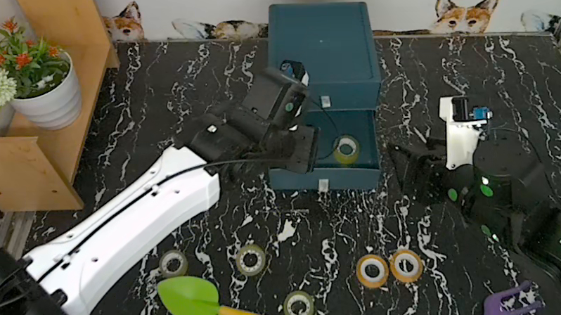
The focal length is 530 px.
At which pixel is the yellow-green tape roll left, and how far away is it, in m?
(173, 264), 0.899 m
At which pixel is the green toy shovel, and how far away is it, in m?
(194, 299), 0.846 m
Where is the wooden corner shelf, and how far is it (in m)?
(31, 166), 0.839 m
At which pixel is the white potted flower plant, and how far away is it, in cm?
(11, 71), 88.8 cm
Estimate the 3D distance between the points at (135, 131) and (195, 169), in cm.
60.1
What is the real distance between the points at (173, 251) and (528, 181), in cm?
61.5
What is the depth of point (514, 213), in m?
0.560
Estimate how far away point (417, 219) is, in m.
0.953
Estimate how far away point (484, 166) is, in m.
0.559
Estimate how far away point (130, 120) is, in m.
1.098
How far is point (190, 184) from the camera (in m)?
0.512
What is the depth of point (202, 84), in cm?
116.2
